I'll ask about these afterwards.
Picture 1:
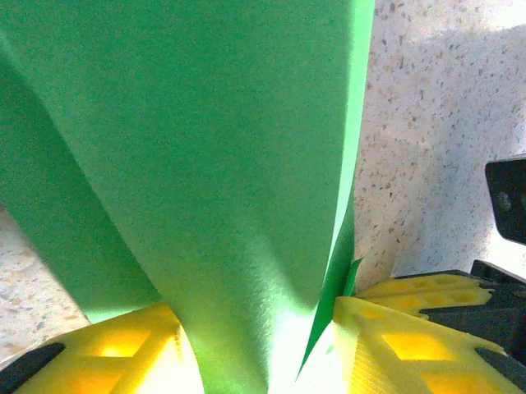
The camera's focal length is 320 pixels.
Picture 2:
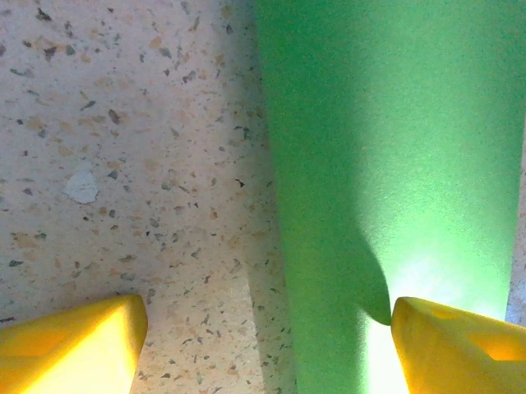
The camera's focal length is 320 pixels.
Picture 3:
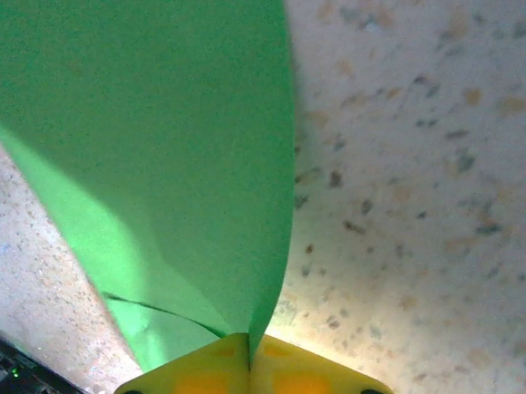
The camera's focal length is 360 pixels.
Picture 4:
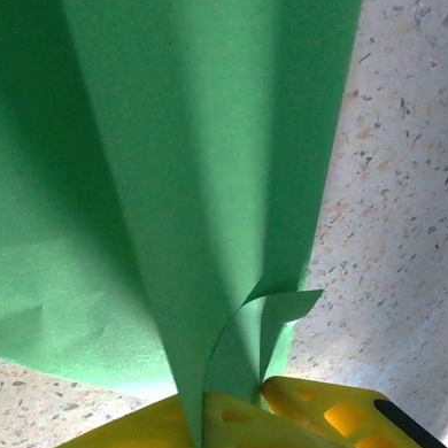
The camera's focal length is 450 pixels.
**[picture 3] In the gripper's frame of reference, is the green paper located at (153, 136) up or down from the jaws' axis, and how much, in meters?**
To bring the jaws onto the green paper located at (153, 136) vertically in the wrist view, the gripper should travel 0.05 m up.

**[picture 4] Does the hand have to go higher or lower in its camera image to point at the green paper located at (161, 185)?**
To point right at the green paper located at (161, 185), the image-frame shift for the gripper is up.

